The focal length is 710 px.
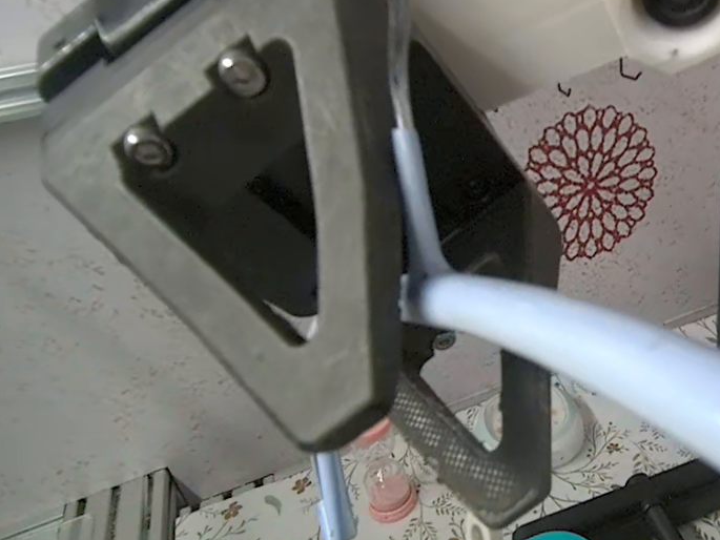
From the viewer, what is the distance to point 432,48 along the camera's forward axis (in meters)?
0.159

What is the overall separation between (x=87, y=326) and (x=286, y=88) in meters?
0.654

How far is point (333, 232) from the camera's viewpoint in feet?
0.350

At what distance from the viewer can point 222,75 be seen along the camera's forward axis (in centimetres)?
12.4

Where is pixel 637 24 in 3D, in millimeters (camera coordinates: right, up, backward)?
(60, 51, -147)

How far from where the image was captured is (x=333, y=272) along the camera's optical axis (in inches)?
4.16

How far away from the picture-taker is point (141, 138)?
0.422ft

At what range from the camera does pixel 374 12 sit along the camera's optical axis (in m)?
0.121

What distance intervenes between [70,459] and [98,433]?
0.035m

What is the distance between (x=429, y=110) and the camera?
163mm

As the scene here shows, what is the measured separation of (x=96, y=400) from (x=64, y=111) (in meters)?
0.677

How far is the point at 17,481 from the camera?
79.7 cm

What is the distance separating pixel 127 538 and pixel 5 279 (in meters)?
0.238

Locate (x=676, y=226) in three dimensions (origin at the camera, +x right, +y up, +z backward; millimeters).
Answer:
(378, 53, -789)

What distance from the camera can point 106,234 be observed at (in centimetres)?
13.1

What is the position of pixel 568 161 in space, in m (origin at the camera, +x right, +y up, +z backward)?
(0.223, 0.111, -0.739)
